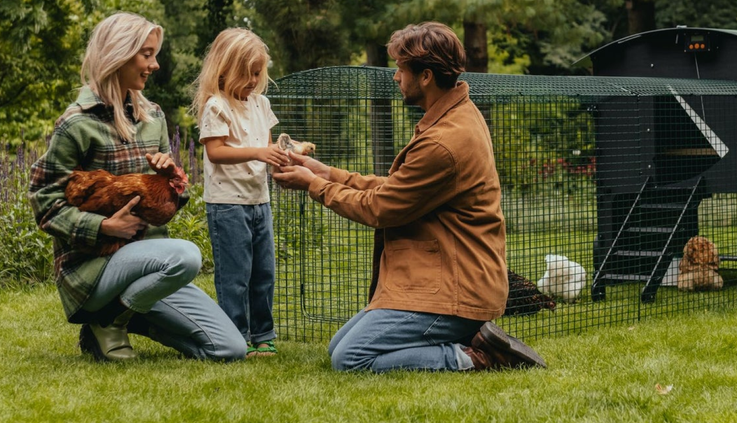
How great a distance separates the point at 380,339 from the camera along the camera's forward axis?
4.12 meters

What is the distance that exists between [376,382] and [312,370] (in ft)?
1.36

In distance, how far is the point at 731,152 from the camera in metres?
6.60

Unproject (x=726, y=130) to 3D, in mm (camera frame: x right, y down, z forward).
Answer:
(2345, -532, 6642)

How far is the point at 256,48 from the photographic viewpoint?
444 centimetres

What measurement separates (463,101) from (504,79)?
1.20m

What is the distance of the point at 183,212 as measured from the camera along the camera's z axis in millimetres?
7905

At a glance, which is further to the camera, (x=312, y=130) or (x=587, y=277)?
(x=587, y=277)

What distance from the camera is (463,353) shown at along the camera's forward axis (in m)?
4.18

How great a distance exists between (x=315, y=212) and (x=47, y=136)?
2484 mm

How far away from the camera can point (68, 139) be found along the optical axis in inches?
160

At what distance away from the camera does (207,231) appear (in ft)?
25.0

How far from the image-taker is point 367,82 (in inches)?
193

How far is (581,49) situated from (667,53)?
19.8 metres

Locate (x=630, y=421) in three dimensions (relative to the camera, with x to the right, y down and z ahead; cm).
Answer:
(87, 70, 336)

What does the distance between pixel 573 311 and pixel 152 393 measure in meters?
3.08

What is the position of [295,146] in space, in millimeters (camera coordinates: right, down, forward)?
(-329, -293, 4522)

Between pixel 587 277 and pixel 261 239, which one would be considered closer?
pixel 261 239

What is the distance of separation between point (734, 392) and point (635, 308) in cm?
232

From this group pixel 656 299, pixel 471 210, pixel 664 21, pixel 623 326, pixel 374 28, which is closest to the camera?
pixel 471 210

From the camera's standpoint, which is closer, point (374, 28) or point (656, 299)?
point (656, 299)

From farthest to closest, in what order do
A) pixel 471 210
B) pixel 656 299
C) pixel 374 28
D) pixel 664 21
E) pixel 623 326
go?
pixel 664 21
pixel 374 28
pixel 656 299
pixel 623 326
pixel 471 210

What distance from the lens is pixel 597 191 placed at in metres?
6.62
